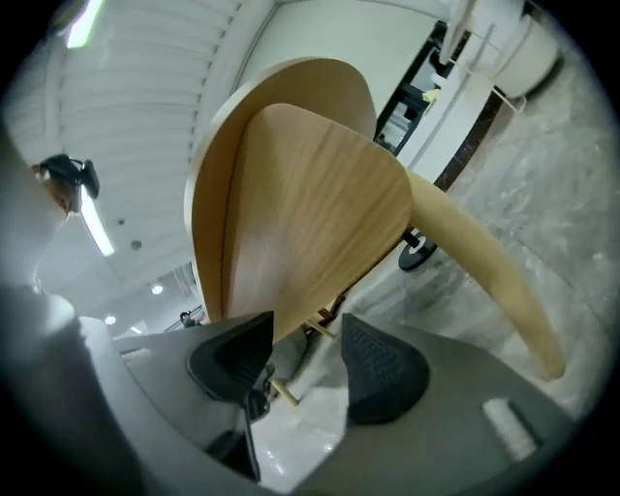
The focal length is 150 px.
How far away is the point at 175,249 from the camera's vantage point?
2.56m

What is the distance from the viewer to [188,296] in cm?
611.4

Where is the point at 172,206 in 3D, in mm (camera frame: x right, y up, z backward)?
(-2314, 619, -2011)

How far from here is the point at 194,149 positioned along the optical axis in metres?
1.68

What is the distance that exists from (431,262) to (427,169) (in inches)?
25.05

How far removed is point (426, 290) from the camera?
1.289 feet

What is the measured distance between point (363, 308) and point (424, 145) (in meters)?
1.03

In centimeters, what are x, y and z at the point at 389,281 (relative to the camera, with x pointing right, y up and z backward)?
(43.6, -20.3, -68.8)

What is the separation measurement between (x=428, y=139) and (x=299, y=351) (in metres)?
1.59

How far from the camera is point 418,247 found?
57.7cm

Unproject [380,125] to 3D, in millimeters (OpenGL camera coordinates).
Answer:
(591, 928, -911)

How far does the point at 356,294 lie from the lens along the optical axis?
98.6cm

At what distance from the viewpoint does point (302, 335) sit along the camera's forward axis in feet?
3.23

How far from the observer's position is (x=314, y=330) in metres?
1.11

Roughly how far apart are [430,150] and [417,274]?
0.76 metres

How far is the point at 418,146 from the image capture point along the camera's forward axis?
0.67 meters
